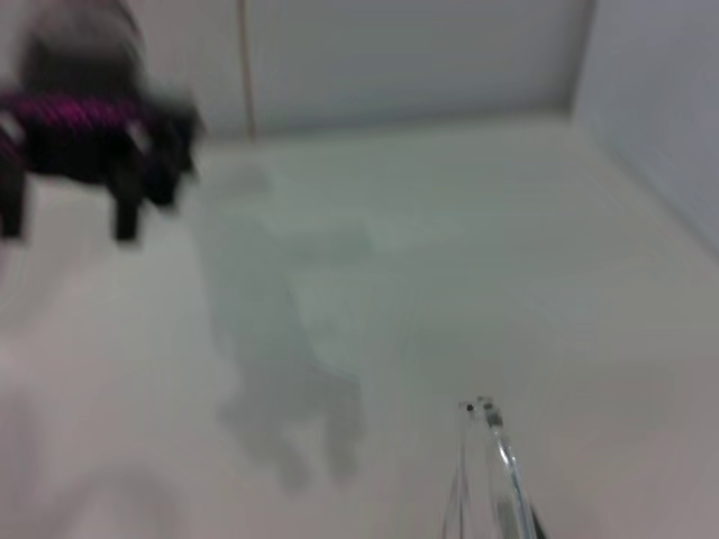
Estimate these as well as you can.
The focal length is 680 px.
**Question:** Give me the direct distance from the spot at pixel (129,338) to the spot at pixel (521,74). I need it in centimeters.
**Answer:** 56.4 cm

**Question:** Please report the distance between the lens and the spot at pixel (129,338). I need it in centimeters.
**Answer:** 48.7 cm

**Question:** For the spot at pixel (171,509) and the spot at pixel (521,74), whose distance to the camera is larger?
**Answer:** the spot at pixel (521,74)

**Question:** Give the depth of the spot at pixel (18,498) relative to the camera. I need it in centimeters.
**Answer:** 39.3 cm

